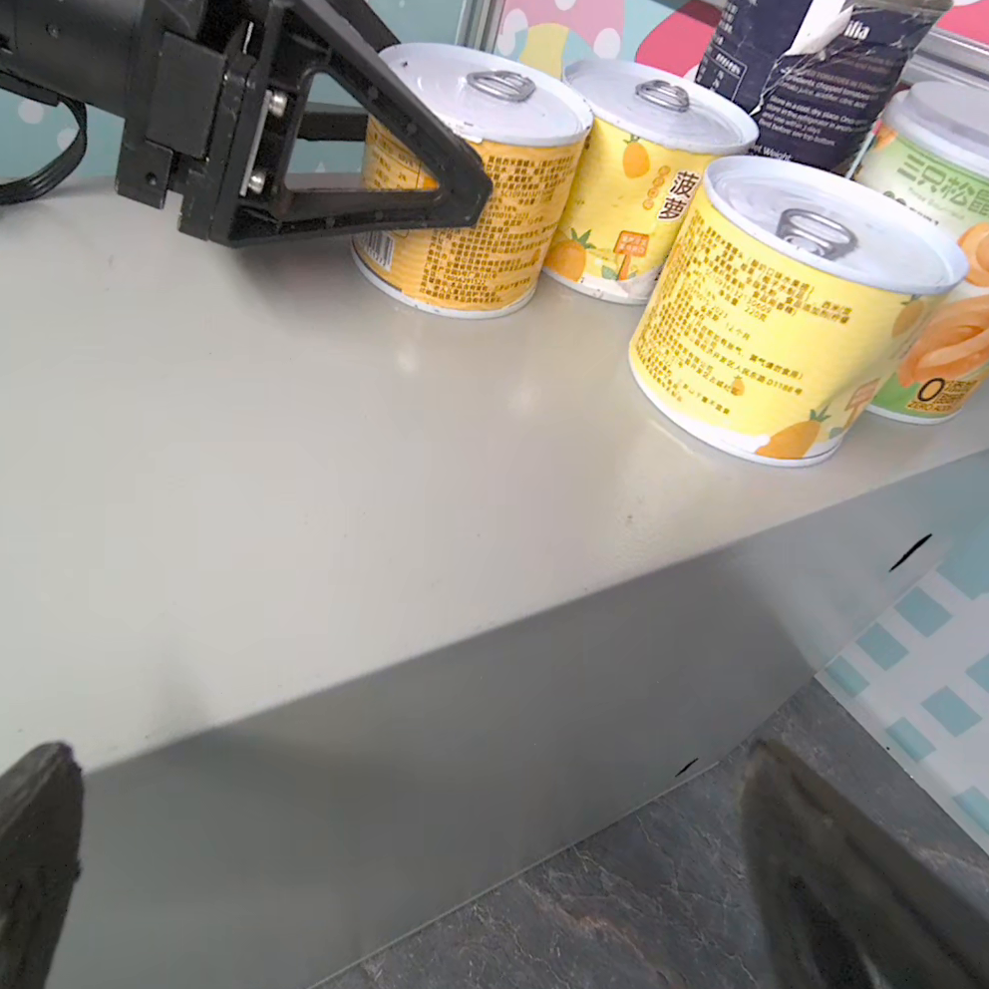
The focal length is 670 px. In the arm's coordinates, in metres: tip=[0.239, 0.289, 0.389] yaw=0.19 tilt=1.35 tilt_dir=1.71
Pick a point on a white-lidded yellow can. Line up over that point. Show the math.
White-lidded yellow can: at (806, 273)
Spot straight below the gripper: (364, 872)
Error right in the picture ≈ 0.102 m
Error up in the picture ≈ 0.115 m
Picture right, in the arm's axes = (cos(yaw), sin(yaw)) = (cos(0.19), sin(0.19)) = (0.982, 0.189)
Picture up, in the arm's axes = (-sin(yaw), cos(yaw)) = (-0.189, 0.982)
Move = error right × picture right + error up × picture up = 0.102 × (0.982, 0.189) + 0.115 × (-0.189, 0.982) = (0.078, 0.132) m
Goal = tip + move = (0.239, 0.289) + (0.078, 0.132) = (0.317, 0.421) m
Distance to move = √(0.078² + 0.132²) = 0.153 m
Lined up already (within 0.02 m)? 0.153 ≥ 0.02, so no
